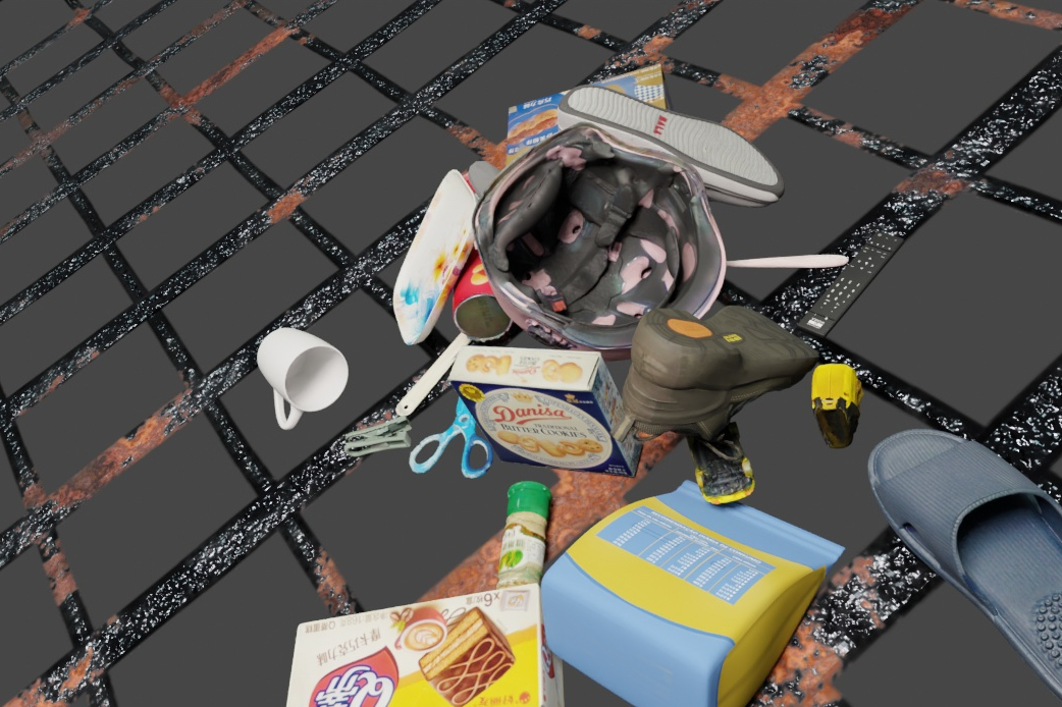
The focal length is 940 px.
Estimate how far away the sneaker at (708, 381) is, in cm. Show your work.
Edge pixels: (630, 363), (816, 363)
Physical size across the view ≈ 16.3 cm
Size in the image = 816 − 630 = 186 px
Depth = focal length × physical size / size in the image = 940 × 16.3 / 186 = 82.4 cm
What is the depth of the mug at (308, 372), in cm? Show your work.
Edge pixels: (287, 327), (316, 411)
Physical size across the view ≈ 10.4 cm
Size in the image = √((316 − 287)² + (411 − 327)²) = 89 px
Depth = focal length × physical size / size in the image = 940 × 10.4 / 89 = 109.8 cm
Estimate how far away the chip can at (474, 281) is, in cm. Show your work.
Edge pixels: (473, 163), (488, 342)
Physical size across the view ≈ 20.8 cm
Size in the image = √((488 − 473)² + (342 − 163)²) = 180 px
Depth = focal length × physical size / size in the image = 940 × 20.8 / 180 = 108.6 cm
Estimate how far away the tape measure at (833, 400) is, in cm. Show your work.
Edge pixels: (838, 363), (838, 449)
Physical size across the view ≈ 7.4 cm
Size in the image = 449 − 363 = 86 px
Depth = focal length × physical size / size in the image = 940 × 7.4 / 86 = 80.9 cm
